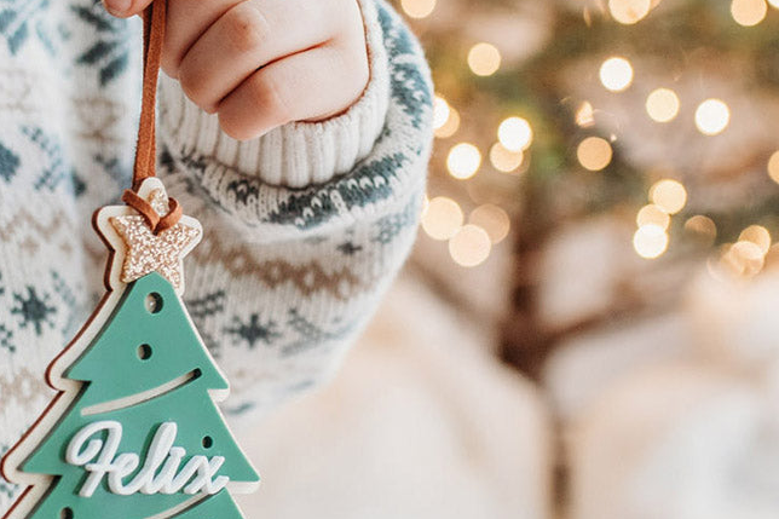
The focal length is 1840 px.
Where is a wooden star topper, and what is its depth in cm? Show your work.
Pixel: (146, 242)
Edges: (98, 211), (183, 266)
Span in pixels = sqrt((183 - 98)**2 + (266 - 211)**2) = 101 px
Real span ~ 2.5 cm
Depth = focal length * real span / span in pixels = 1840 * 2.5 / 101 = 45.5 cm
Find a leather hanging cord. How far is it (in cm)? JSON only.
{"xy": [151, 67], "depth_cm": 46.2}
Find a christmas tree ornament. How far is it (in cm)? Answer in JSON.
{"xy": [131, 414], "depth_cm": 45.2}
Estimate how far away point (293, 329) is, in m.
0.581
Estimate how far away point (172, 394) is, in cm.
45.8
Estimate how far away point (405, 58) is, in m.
0.536
